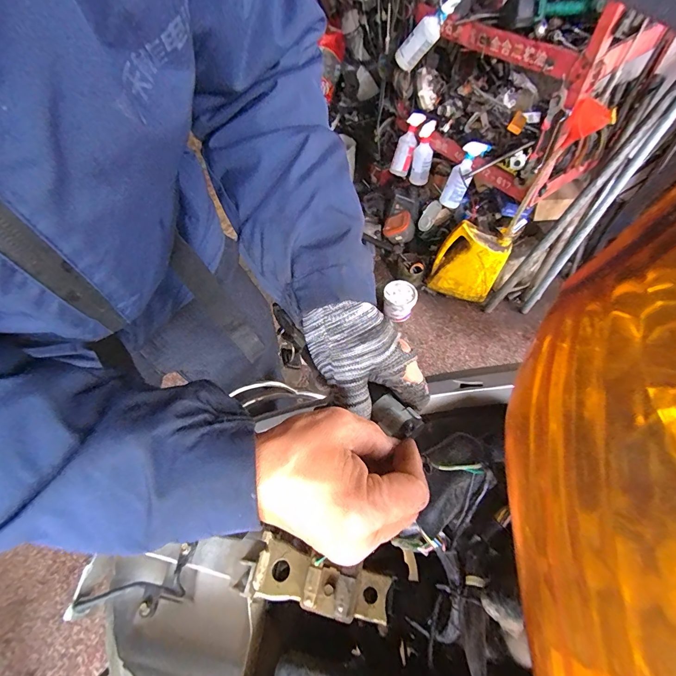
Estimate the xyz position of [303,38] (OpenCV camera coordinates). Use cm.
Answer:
(-2.5, -21.9, 26.4)

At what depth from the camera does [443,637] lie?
0.28 meters

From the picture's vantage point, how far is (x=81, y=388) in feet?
0.73

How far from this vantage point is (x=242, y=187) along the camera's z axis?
11.13 inches

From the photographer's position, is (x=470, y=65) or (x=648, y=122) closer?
(x=648, y=122)

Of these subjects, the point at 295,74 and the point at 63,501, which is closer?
the point at 63,501

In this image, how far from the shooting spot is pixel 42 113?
118 mm

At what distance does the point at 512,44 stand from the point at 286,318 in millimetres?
1076

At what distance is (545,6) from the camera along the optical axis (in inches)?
35.61

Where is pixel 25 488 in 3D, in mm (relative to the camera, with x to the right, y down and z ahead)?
(-160, 77, 186)

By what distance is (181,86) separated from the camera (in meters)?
0.18

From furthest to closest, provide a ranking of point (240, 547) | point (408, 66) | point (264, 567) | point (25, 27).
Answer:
point (408, 66) → point (240, 547) → point (264, 567) → point (25, 27)

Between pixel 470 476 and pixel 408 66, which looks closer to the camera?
pixel 470 476

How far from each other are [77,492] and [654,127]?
4.633 feet

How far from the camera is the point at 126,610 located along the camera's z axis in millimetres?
458

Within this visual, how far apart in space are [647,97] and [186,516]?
1433mm

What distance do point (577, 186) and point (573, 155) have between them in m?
0.26

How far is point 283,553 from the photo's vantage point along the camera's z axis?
0.39 metres

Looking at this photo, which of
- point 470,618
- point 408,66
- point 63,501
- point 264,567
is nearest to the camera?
point 63,501

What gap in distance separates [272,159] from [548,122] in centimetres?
100.0

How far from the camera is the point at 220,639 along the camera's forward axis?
0.41 m

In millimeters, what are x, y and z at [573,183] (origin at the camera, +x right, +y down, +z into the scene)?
(843, -552, 1292)

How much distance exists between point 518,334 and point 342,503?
130.2 cm
